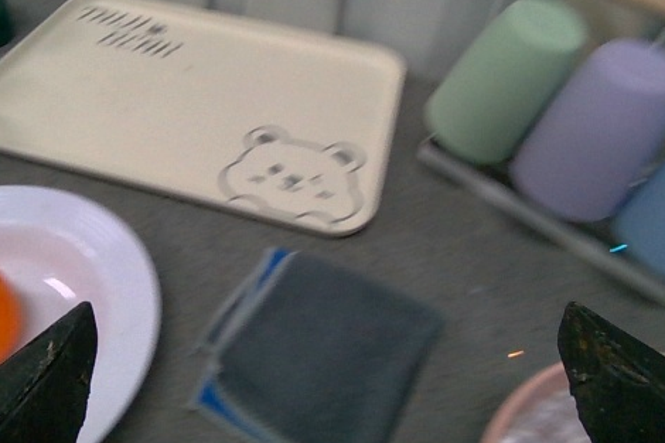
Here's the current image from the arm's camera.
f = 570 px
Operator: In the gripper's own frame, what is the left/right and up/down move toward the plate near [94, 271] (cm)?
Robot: left 12.9 / down 17.0
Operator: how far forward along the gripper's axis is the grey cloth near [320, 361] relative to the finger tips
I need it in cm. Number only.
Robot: 17.1
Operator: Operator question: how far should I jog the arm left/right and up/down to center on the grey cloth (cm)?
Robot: right 2.2 / down 19.4
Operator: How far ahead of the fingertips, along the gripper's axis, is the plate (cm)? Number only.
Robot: 22.8
